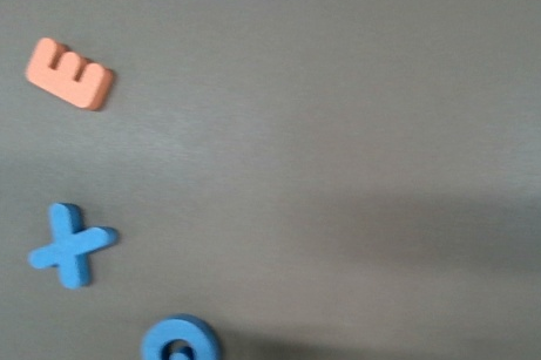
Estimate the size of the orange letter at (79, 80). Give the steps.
Physical size ≈ 3.4 cm
Endpoints: (32, 56), (106, 94)
Size in pixels = √((106 - 32)² + (94 - 56)²) = 83 px
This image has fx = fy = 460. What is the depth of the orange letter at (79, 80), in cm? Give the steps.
Depth = focal length · physical size / size in pixels = 460 · 3.4 / 83 = 18.8 cm
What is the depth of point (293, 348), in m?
0.204
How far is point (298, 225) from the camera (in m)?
0.199
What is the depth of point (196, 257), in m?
0.203
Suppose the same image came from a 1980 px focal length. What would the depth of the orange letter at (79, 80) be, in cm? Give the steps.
Depth = focal length · physical size / size in pixels = 1980 · 3.4 / 83 = 81.1 cm
